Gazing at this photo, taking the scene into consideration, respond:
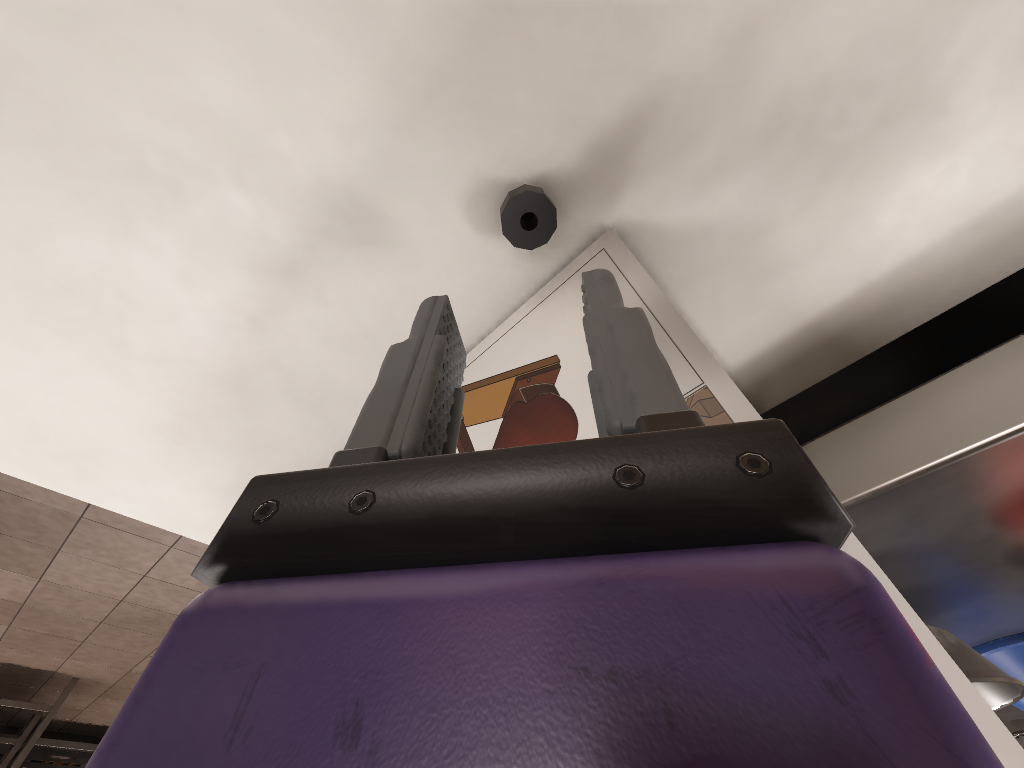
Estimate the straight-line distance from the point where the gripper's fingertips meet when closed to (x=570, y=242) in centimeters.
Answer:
8.8

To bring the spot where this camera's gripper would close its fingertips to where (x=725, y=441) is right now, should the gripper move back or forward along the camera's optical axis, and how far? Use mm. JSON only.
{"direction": "back", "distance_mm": 89}

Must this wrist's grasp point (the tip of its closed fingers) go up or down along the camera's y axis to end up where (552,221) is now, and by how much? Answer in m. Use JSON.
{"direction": "up", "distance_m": 0.053}

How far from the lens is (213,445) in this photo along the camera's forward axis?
0.297 m

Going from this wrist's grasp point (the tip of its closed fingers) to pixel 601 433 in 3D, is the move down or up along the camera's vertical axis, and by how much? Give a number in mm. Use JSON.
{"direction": "down", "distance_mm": 39}

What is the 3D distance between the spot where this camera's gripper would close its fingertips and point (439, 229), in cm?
9.0

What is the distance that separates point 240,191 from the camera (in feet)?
0.639

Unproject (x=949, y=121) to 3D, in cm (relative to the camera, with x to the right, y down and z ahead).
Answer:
(20.7, -12.4, 19.0)

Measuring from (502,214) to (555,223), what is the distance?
0.026 metres

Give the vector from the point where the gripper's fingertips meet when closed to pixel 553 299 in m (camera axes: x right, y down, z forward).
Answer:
(0.020, -0.021, 0.069)

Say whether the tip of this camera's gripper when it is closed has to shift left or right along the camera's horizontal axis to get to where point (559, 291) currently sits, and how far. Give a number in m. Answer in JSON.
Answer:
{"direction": "right", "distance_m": 0.023}

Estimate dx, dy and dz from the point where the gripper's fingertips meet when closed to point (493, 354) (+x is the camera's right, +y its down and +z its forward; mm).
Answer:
(-14, 8, 88)

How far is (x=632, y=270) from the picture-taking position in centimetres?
19.7

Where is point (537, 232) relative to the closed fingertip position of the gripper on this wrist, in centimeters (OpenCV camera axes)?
(1.0, -4.9, 4.5)

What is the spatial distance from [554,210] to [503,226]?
0.99 inches

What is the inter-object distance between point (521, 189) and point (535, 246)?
0.027 m

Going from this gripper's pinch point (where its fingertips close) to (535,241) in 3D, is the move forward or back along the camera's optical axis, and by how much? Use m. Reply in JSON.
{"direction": "forward", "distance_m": 0.047}

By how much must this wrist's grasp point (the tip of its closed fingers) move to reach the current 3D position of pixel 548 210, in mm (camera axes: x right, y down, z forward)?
(14, -57, 39)

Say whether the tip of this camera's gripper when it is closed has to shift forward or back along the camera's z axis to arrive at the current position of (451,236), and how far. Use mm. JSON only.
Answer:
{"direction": "forward", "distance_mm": 61}

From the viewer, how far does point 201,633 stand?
5.4 centimetres
